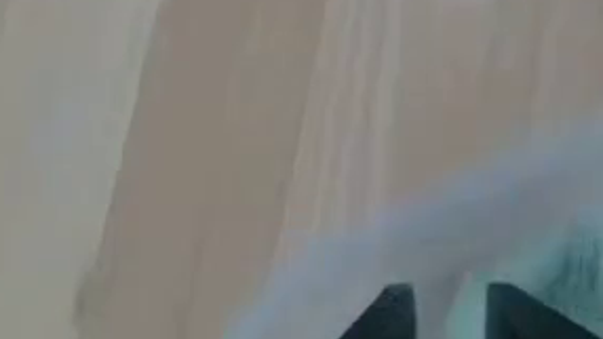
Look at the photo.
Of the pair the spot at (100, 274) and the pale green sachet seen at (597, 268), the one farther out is the spot at (100, 274).
